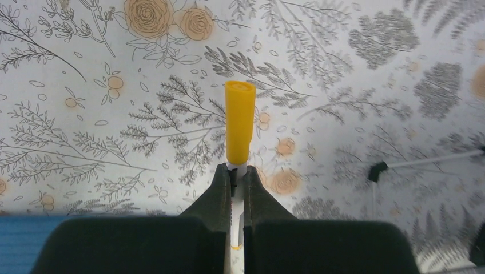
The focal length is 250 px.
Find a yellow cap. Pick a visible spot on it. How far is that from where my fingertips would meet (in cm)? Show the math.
Where the fingertips would meet: pixel (240, 170), depth ≈ 14.9 cm
Yellow cap: pixel (239, 89), depth ≈ 9.6 cm
Forward = object depth - fingertip depth = 9.6 - 14.9 = -5.3 cm
Right of the fingertips ≈ 0.1 cm
Down from the fingertips ≈ -3.8 cm
Distance = sqrt(forward^2 + right^2 + down^2) = sqrt((-5.3)^2 + 0.1^2 + (-3.8)^2) = 6.5 cm
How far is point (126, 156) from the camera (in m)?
0.232
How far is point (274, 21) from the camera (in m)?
0.221
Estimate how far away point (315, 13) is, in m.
0.225
